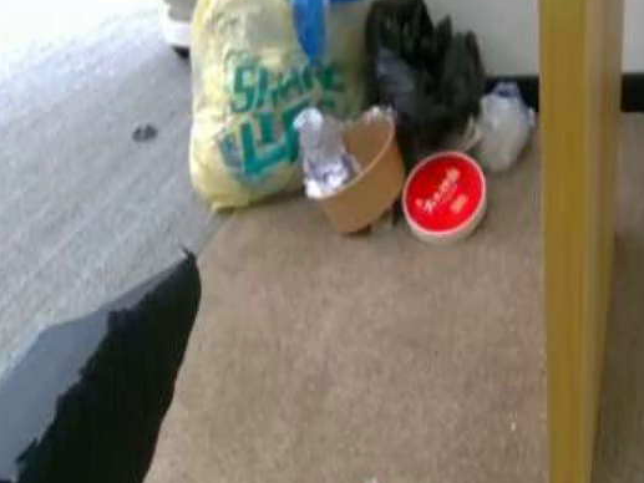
<question>Judging from the image, how far is the brown cup located at (x=364, y=179) from the yellowish printed bag located at (x=255, y=113), in cm? Round it. Tell me briefly.</question>
<answer>Straight line: 20 cm.</answer>
<question>Identify the one closer to the camera: the red lid located at (x=444, y=196) or the spot at (x=49, y=230). Tell me briefly.</question>
<answer>That's the red lid located at (x=444, y=196).</answer>
<question>What's the additional depth of the brown cup located at (x=364, y=179) compared with the light wooden table located at (x=579, y=207), in cm? Round it. Tell me briefly.</question>
<answer>It's 50 cm deeper.</answer>
<question>State how much farther from the camera the spot at (x=182, y=0) is than the spot at (x=617, y=244). Give it in cm. Round it. Tell me briefly.</question>
<answer>The spot at (x=182, y=0) sits 76 cm further back.</answer>
<question>the camera and the spot at (x=378, y=295) more than 100 cm apart?</question>
<answer>No</answer>
<question>Which sits further from the lens, the spot at (x=373, y=122) or the spot at (x=505, y=386)? Tell me briefly.</question>
<answer>The more distant is the spot at (x=373, y=122).</answer>
